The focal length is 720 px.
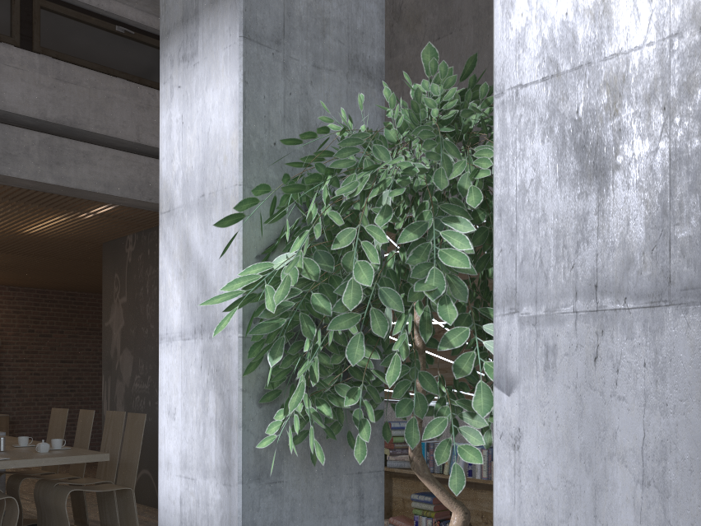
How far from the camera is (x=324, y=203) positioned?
1.57 meters

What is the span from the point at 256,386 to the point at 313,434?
1.23 feet

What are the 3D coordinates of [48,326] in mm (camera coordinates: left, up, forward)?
(5940, -1251, 14271)

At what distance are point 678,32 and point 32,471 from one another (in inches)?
302

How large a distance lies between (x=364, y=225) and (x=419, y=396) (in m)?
0.33

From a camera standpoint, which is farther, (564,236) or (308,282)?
(308,282)

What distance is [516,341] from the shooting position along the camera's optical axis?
3.79 feet

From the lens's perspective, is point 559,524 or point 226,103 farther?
point 226,103

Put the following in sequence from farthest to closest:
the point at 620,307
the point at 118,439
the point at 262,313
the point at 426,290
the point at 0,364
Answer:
the point at 0,364 → the point at 118,439 → the point at 262,313 → the point at 426,290 → the point at 620,307

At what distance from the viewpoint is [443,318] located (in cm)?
125

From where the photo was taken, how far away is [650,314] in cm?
100

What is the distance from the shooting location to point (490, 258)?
4.77 feet

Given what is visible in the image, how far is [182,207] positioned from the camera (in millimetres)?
1989

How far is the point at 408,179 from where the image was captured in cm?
135

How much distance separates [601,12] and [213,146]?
106 cm

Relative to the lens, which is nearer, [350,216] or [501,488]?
[501,488]

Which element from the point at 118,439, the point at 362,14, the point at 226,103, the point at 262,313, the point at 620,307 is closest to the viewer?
the point at 620,307

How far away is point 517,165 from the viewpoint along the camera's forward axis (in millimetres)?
1198

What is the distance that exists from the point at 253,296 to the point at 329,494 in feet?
2.08

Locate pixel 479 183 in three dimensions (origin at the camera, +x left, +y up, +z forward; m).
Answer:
(-0.26, 0.16, 1.51)

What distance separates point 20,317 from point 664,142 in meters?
14.6

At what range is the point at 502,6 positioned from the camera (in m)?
1.26

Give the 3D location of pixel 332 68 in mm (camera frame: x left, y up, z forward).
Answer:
(47, 515, 2047)
